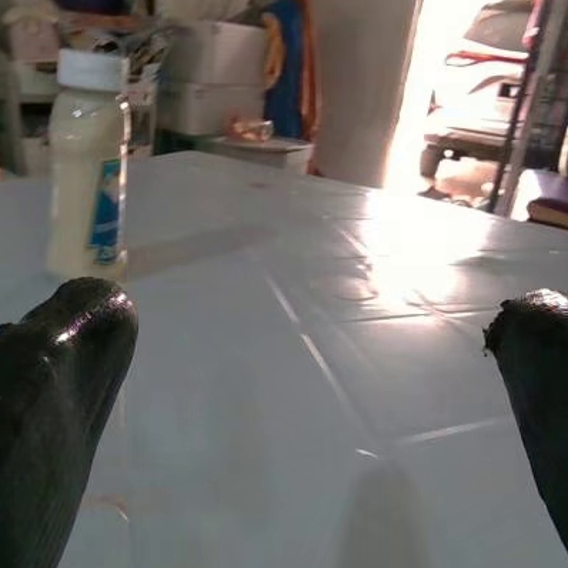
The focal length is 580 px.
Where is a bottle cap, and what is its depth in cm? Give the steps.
Pixel: (82, 70)
Edges: (58, 66), (128, 75)
Span in pixels = sqrt((128 - 58)^2 + (75 - 66)^2) = 71 px
Physical span ≈ 3.8 cm
Depth = focal length * physical span / span in pixels = 580 * 3.8 / 71 = 31.0 cm
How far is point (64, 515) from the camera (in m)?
0.07
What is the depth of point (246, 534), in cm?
19.7
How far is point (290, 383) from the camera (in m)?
0.29
